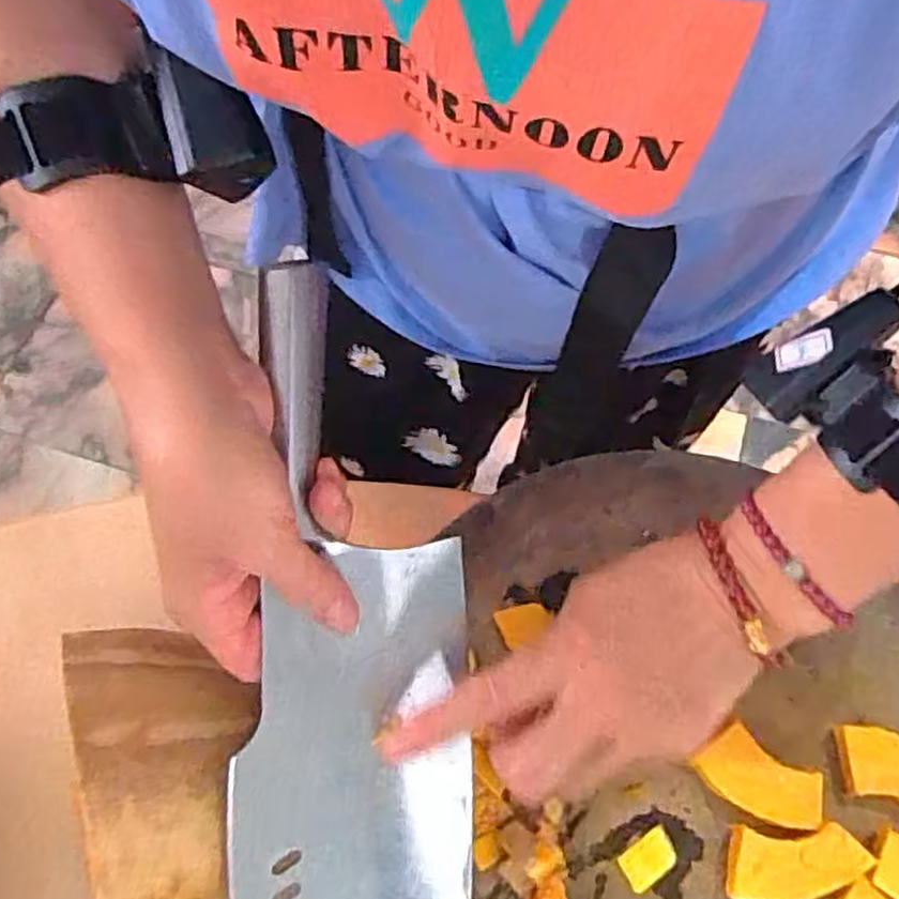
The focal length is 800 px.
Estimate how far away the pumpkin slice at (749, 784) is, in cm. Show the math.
Endpoints: (703, 747), (822, 821)
Physical span ≈ 7.0 cm
Span in the image = √((822 − 703)² + (821 − 747)²) = 140 px
Distance = focal length × physical span / span in the image = 800 × 7.0 / 140 = 40.0 cm
